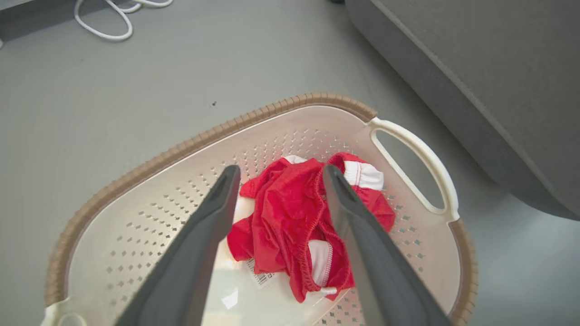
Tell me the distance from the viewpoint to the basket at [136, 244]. 21.5 cm
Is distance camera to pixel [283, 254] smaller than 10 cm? no
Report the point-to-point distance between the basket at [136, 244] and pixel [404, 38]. 44.5 cm
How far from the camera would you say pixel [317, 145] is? 28.1 cm
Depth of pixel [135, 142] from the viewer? 33.4 cm
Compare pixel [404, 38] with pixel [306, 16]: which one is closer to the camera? pixel [404, 38]
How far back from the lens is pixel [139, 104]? 35.7 cm
